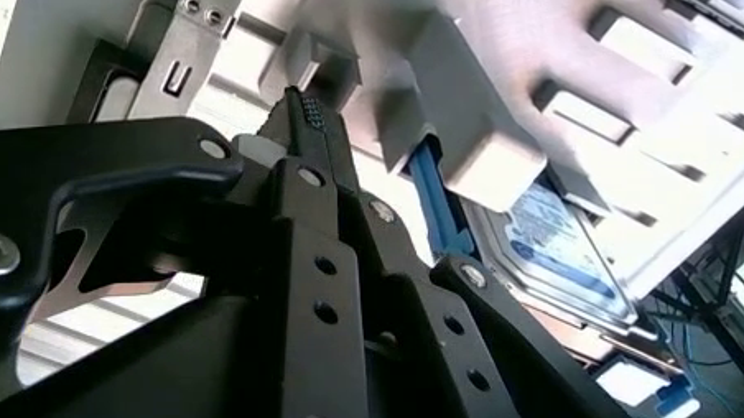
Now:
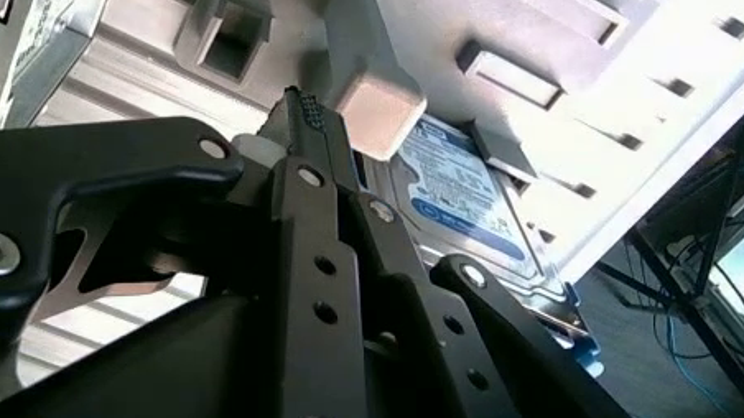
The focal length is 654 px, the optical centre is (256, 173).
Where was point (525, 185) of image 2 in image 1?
[599, 218]
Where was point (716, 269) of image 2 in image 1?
[737, 278]
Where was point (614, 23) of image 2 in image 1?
[689, 65]
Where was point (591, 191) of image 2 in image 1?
[652, 220]
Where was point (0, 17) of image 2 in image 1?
[173, 90]
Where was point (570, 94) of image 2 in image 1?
[641, 131]
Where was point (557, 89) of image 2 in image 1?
[629, 126]
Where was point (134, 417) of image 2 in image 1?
on the gripper
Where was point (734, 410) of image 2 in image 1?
out of view
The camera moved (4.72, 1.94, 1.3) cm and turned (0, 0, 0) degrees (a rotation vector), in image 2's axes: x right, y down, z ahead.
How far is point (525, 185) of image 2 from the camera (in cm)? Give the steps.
Match in image 1: (599, 218)
Lens distortion: small
Without the rotation = (599, 218) rotated by (0, 0, 0) degrees = (599, 218)
Parallax in x = 599 − 525 = 74 px
Pixels from centre = 599 − 256 = 343 px
Depth = (focal length × move right − pixels from centre × move ahead) / parallax = (654 × 4.72 − 343 × 1.3) / 74 = (3086.88 − 445.9) / 74 = 2640.98 / 74 = 35.7 cm
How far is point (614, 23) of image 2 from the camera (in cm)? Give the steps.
Match in image 1: (689, 65)
Lens distortion: small
Without the rotation = (689, 65) rotated by (0, 0, 0) degrees = (689, 65)
Parallax in x = 689 − 614 = 75 px
Pixels from centre = 689 − 256 = 433 px
Depth = (focal length × move right − pixels from centre × move ahead) / parallax = (654 × 4.72 − 433 × 1.3) / 75 = (3086.88 − 562.9) / 75 = 2523.98 / 75 = 33.7 cm
